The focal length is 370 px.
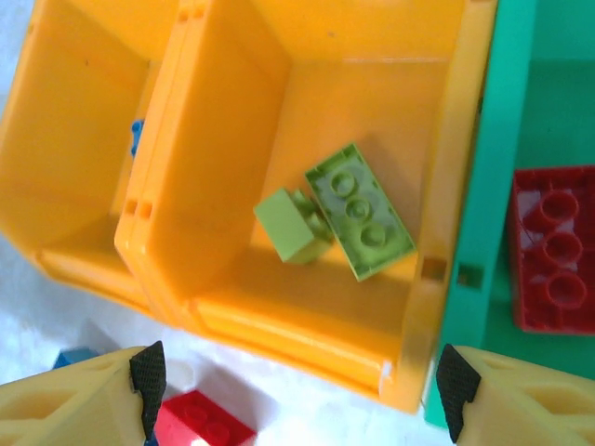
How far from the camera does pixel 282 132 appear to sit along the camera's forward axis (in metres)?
0.220

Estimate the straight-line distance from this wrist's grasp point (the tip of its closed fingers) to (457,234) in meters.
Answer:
0.058

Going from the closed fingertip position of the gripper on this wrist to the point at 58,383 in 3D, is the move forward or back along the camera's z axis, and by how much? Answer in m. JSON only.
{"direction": "back", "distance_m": 0.023}

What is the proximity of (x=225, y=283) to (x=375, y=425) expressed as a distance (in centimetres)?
10.4

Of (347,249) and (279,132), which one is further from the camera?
(279,132)

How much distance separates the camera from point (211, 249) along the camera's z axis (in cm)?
18.4

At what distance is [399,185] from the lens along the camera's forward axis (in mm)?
190

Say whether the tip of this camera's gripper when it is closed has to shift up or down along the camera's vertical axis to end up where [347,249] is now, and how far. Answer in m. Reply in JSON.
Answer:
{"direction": "up", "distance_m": 0.024}

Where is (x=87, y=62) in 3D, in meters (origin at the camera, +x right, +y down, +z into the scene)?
(-0.135, -0.105, 0.232)

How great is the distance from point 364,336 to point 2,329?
1.014 ft

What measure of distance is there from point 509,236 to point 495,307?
3.3 cm

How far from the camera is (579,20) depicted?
150 millimetres

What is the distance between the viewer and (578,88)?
0.545ft

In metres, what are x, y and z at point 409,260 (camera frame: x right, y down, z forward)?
(0.055, 0.017, 0.181)

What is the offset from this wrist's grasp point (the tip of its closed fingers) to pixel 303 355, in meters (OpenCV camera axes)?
(0.002, 0.021, 0.068)

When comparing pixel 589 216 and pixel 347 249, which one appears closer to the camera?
pixel 589 216

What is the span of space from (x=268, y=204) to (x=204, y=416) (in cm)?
11.9

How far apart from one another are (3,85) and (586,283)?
481mm

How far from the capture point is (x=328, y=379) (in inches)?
6.20

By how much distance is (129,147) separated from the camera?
0.887ft

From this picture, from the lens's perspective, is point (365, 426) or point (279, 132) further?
point (279, 132)

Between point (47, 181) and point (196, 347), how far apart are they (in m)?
0.137

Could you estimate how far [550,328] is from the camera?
139 mm

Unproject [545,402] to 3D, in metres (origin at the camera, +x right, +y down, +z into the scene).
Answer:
(0.048, 0.034, 0.070)

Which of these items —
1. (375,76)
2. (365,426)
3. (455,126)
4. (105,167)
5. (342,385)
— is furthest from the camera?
(105,167)

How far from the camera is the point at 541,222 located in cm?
14.7

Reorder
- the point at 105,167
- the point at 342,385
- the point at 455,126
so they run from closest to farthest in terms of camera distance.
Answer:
1. the point at 455,126
2. the point at 342,385
3. the point at 105,167
